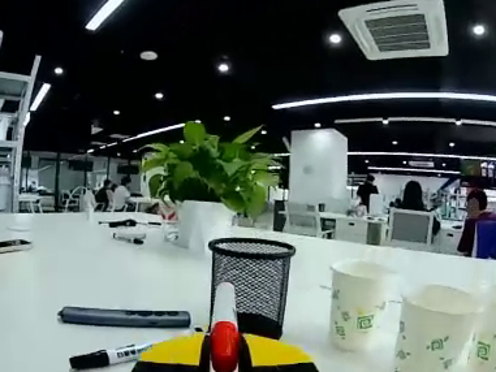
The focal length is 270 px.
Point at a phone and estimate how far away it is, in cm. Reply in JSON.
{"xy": [13, 245], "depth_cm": 52.1}
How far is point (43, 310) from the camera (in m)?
0.271
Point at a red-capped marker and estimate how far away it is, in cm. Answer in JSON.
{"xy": [224, 323], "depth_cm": 12.6}
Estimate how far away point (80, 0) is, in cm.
192.0
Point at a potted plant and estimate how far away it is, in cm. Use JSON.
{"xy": [215, 180], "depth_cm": 65.4}
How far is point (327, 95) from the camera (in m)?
3.942
